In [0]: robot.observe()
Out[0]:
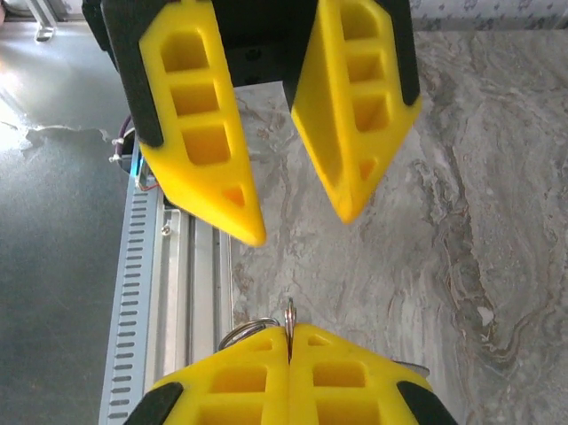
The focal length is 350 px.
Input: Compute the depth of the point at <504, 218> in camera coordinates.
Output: around 0.464m
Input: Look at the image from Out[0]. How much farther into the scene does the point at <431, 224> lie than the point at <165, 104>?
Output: around 0.368m
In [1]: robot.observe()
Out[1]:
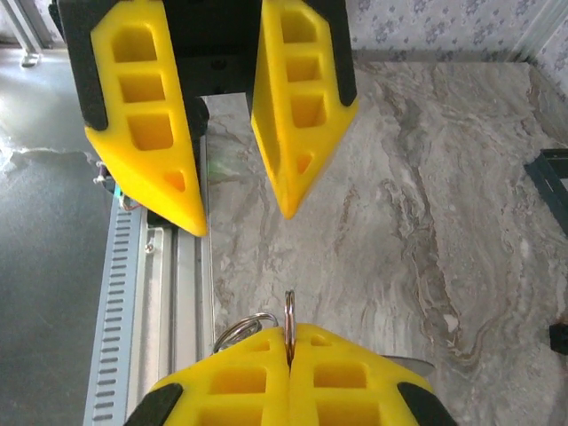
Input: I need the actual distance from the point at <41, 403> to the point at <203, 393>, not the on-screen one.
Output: around 0.399m
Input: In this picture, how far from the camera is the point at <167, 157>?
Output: around 0.093m
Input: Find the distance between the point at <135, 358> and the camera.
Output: around 0.377m
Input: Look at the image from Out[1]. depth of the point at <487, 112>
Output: around 0.657m
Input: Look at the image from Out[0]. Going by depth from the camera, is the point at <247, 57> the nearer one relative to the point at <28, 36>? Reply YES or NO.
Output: YES
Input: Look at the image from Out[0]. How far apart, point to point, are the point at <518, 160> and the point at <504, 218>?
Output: around 0.114m
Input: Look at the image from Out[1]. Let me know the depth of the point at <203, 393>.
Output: around 0.062m
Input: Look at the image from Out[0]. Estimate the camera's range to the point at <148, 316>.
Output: around 0.380m
